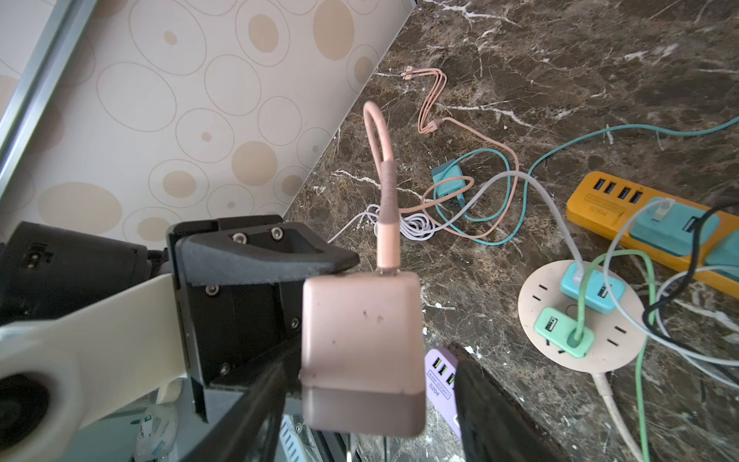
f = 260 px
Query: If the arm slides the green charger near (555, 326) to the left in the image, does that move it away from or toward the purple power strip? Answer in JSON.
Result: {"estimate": "toward"}
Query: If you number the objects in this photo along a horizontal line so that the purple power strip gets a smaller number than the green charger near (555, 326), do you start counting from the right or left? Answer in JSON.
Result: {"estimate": "left"}
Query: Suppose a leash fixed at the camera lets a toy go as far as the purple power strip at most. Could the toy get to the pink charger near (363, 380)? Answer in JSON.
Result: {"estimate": "yes"}
